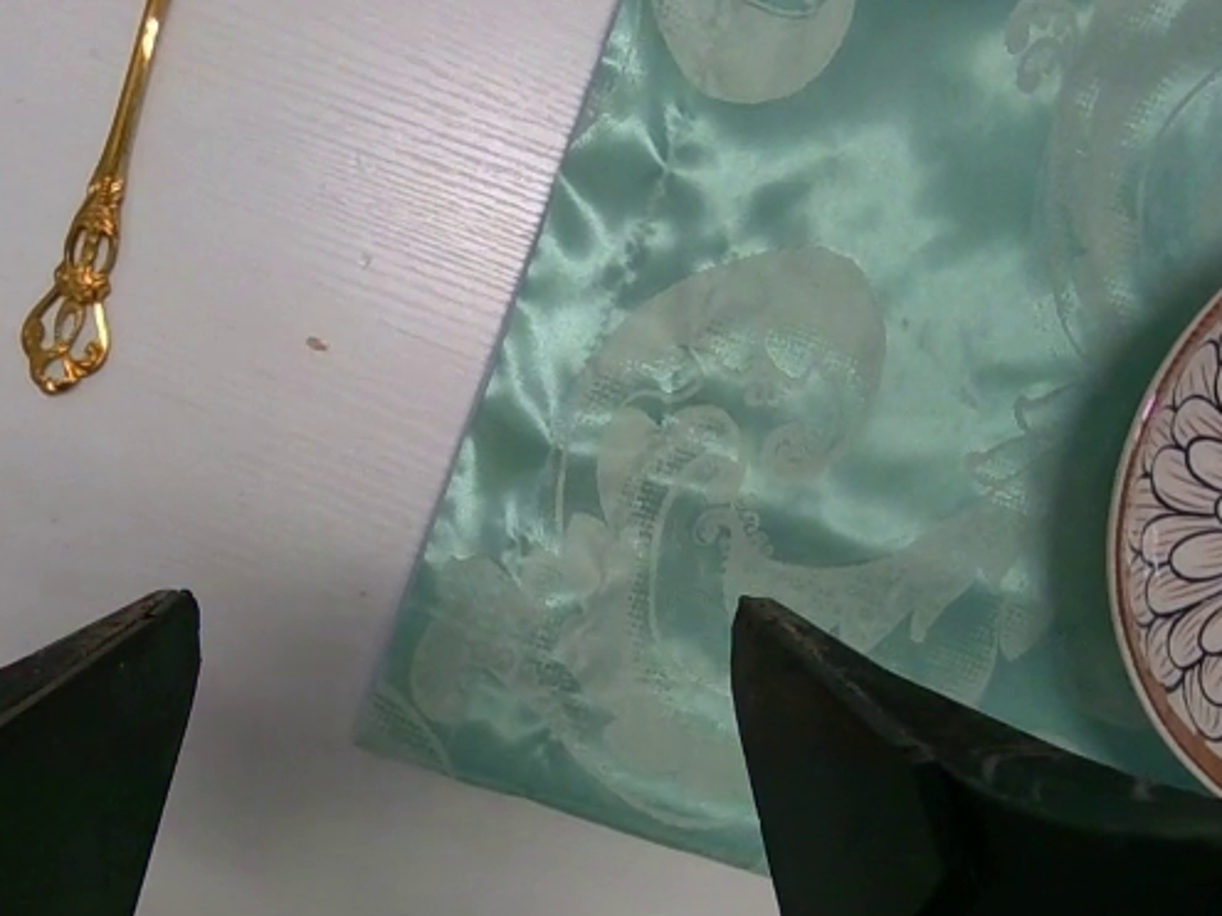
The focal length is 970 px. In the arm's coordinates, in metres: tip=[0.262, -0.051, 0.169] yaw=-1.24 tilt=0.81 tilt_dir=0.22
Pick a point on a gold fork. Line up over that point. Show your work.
Gold fork: pixel (119, 154)
Going straight down, the gripper lands at: (425, 518)
Error right in the picture ≈ -0.091 m
Error up in the picture ≈ 0.110 m
Picture right, in the arm's axes = (cos(yaw), sin(yaw)) = (cos(-1.24), sin(-1.24)) = (0.325, -0.946)
Picture up, in the arm's axes = (-sin(yaw), cos(yaw)) = (0.946, 0.325)
Move = error right × picture right + error up × picture up = -0.091 × (0.325, -0.946) + 0.110 × (0.946, 0.325) = (0.074, 0.122) m
Goal = tip + move = (0.262, -0.051) + (0.074, 0.122) = (0.336, 0.071) m
Length of the move = √(0.074² + 0.122²) = 0.143 m
Lined up already (within 0.02 m)? 0.143 ≥ 0.02, so no
